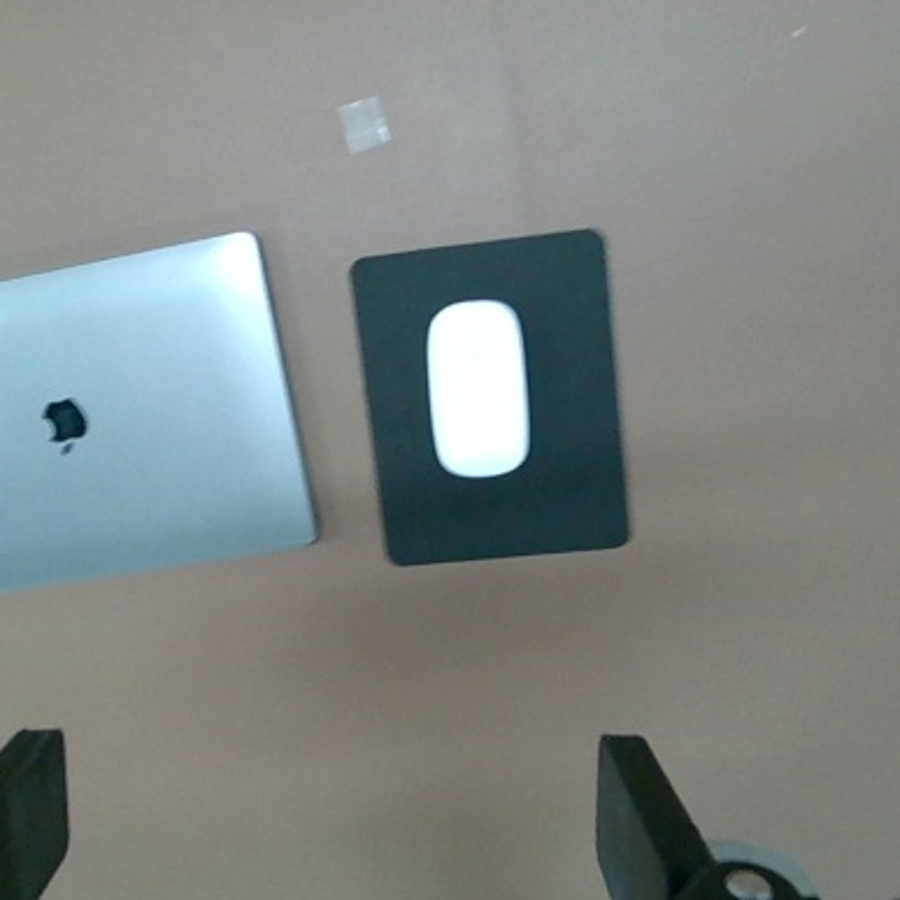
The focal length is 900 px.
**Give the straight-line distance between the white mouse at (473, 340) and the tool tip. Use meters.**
approx. 0.434m

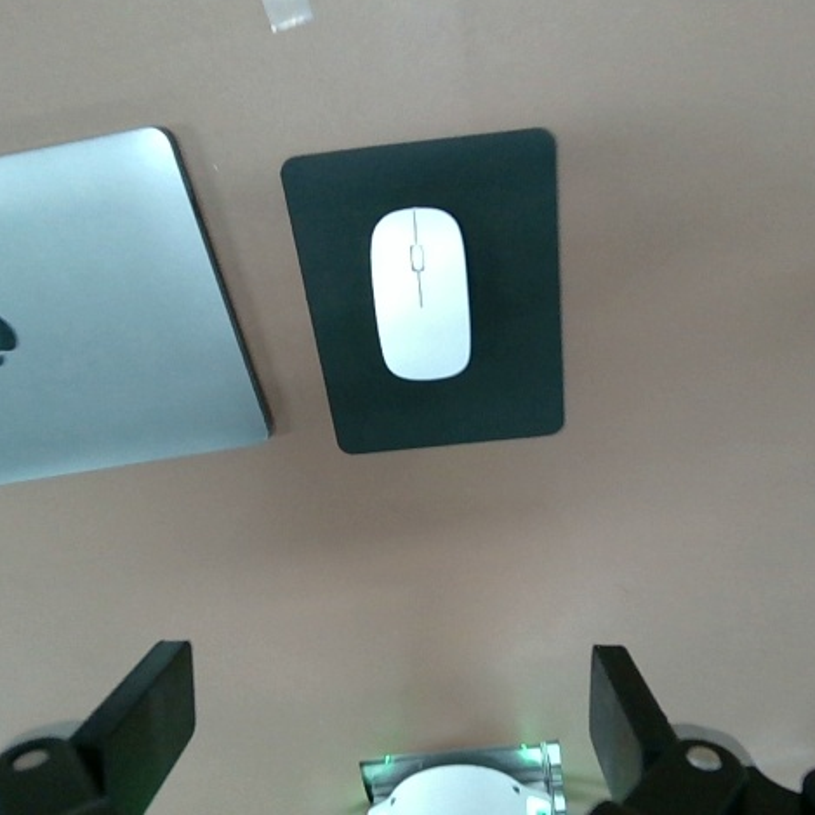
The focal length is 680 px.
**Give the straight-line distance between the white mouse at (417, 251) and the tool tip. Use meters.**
approx. 0.289m

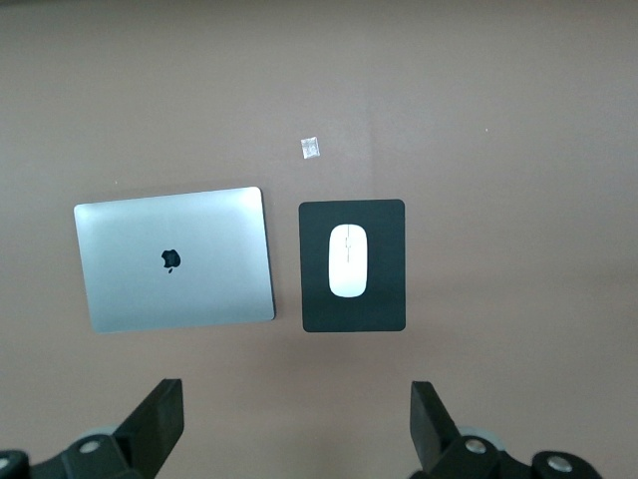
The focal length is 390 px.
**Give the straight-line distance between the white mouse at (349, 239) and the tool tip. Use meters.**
approx. 0.444m

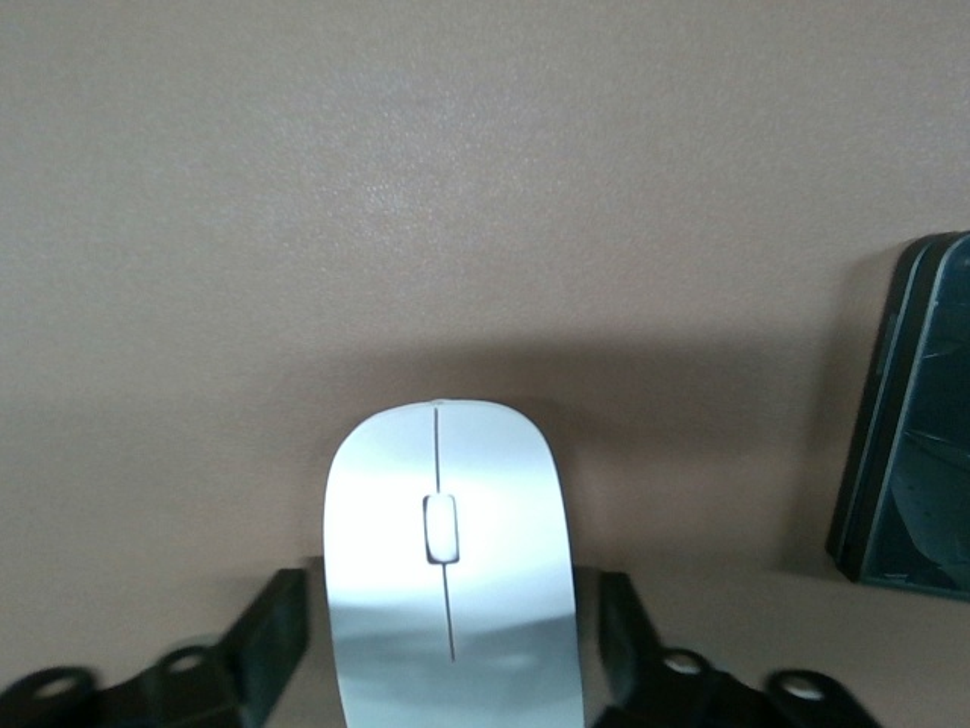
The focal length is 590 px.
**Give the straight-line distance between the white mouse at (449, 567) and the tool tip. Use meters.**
approx. 0.034m

